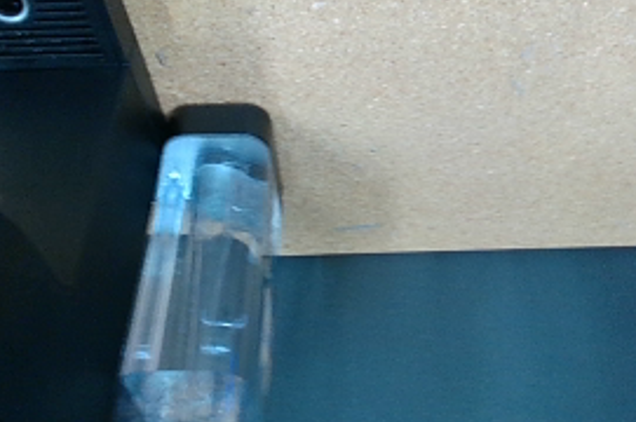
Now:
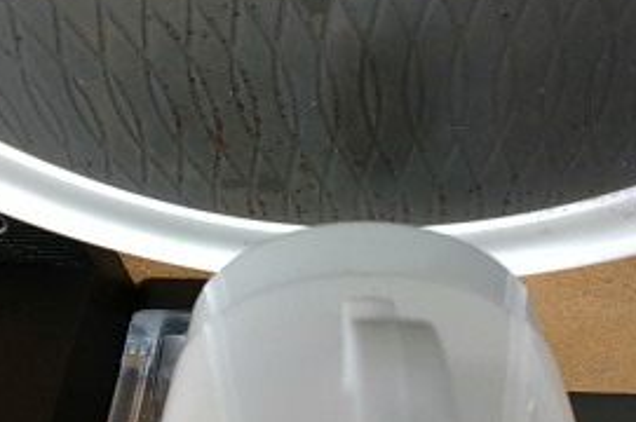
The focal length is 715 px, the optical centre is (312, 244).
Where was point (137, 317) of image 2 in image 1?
[171, 145]
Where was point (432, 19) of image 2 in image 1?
out of view
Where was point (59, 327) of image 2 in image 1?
[92, 127]
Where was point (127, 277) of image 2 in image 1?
[156, 104]
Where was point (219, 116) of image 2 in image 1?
out of view
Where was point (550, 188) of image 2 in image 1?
out of view
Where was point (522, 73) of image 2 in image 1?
out of view
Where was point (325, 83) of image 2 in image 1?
out of view
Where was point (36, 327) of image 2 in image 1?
[65, 128]
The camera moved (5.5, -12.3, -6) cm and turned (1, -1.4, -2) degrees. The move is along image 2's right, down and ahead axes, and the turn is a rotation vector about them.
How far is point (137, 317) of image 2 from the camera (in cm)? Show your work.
In image 1: (171, 145)
Lens distortion: small
Corrected for the turn = (171, 145) rotated by (-1, 1.4, 2) degrees = (193, 154)
Disparity in y = 154 - 317 = -163 px
Pixels from centre = 154 - 244 = -90 px
Depth = (focal length × move down - pixels from centre × move ahead) / disparity = (715 × (-12.3) - (-90) × (-6)) / (-163) = (-8794.5 - 540) / (-163) = -9334.5 / (-163) = 57.3 cm
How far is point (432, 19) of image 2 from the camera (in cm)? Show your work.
In image 1: out of view, so can't triangulate
Depth ≈ 14.7 cm
